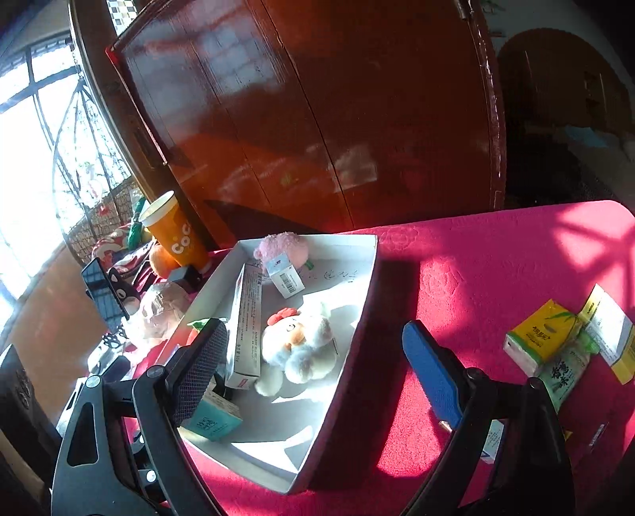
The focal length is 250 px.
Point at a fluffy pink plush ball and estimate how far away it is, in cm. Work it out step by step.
Location: (287, 242)
Edges: (253, 253), (308, 249)
Apparent size = √((308 - 253)² + (253 - 249)²) = 55 px
Actual size ≈ 8.0 cm
Depth = focal length · actual size / apparent size = 250 · 8.0 / 55 = 36.4 cm
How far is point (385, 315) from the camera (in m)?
0.262
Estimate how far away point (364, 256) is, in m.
0.328
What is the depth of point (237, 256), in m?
0.416
